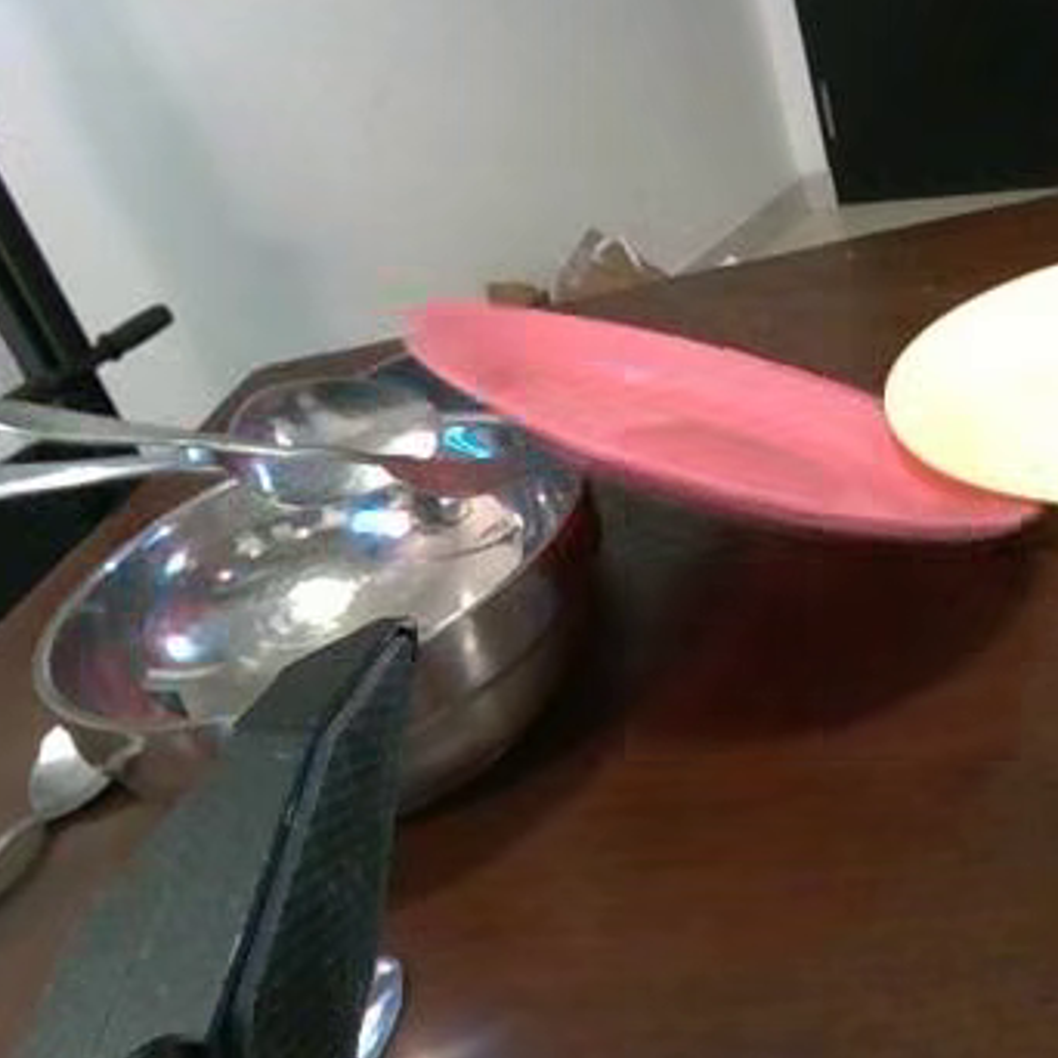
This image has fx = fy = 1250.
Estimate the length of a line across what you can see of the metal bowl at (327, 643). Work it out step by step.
True span ≈ 15.4 cm
Edge pixels: (35, 677), (582, 615)
Span in pixels = √((582 − 35)² + (677 − 615)²) = 551 px
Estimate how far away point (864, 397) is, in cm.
45.2
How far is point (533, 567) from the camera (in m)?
0.327
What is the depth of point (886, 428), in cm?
42.8
